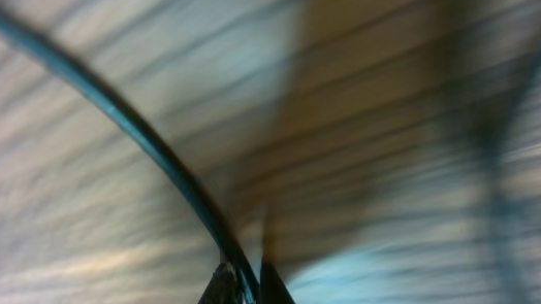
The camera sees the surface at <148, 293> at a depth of 0.10 meters.
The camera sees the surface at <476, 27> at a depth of 0.06 meters.
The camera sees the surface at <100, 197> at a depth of 0.09 meters.
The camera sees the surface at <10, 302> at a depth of 0.11 meters.
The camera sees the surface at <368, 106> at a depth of 0.07 meters.
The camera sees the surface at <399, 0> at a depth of 0.06 meters.
